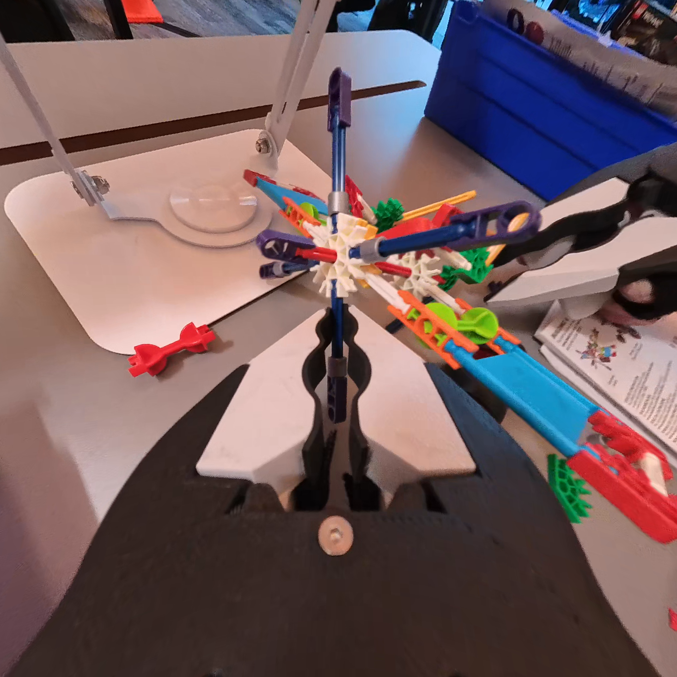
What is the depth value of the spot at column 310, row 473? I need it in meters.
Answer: Roughly 0.075 m.
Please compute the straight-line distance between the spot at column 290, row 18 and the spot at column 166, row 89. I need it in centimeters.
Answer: My estimate is 373.1 cm.
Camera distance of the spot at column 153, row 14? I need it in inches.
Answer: Close to 81.0 in.
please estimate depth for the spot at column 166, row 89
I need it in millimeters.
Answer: Around 291 mm.
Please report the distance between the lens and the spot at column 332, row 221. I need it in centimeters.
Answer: Around 12.7 cm.
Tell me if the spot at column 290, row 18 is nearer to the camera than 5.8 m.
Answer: yes
